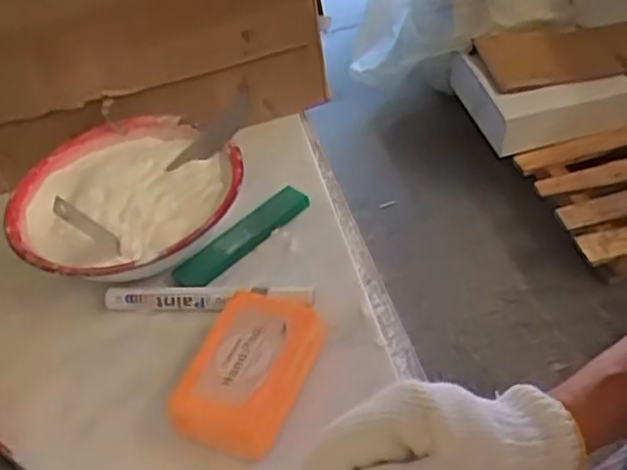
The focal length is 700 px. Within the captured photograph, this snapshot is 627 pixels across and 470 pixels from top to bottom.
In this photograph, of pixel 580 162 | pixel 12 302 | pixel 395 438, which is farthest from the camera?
pixel 580 162

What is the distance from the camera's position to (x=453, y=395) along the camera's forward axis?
345 millimetres

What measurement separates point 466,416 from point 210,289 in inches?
8.35

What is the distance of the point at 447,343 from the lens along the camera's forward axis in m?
1.341

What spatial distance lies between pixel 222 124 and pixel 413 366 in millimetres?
261

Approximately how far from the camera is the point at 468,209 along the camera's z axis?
160.9 cm

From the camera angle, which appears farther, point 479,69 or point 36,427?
point 479,69

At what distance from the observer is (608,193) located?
1414mm

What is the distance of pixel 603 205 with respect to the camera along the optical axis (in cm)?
138.5

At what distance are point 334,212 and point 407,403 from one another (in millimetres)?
242

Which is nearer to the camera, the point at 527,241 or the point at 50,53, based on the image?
the point at 50,53

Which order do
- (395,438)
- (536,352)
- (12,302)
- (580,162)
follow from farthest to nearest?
(580,162)
(536,352)
(12,302)
(395,438)

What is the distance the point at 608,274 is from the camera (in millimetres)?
1365

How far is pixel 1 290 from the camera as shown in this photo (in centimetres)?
52.1

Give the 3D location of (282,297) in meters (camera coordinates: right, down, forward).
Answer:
(-0.020, 0.041, 0.458)

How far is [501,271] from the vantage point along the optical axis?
59.71 inches

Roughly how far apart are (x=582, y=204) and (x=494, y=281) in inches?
9.79

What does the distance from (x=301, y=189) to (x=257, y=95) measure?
103mm

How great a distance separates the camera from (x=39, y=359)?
47.3cm

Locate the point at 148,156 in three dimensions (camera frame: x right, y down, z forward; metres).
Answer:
(-0.129, -0.062, 0.555)

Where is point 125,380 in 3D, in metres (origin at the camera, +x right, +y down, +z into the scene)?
(-0.120, 0.093, 0.454)

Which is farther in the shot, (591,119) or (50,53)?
(591,119)

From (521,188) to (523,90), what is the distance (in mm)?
212
